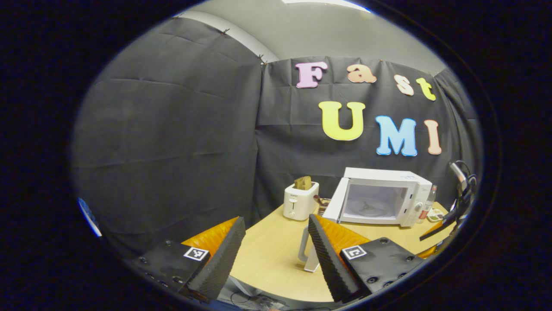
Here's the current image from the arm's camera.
Between the toaster located at (300, 201) and the spot at (367, 99), the distance is 0.99 meters.
As for the table located at (267, 255) and the toaster located at (300, 201), the farther away is the toaster.
The spot at (243, 154) appears at a camera distance of 1.00 meters.
The spot at (282, 167) has a depth from the camera of 1.11 meters.
The camera is separated from the spot at (241, 176) by 0.99 meters.
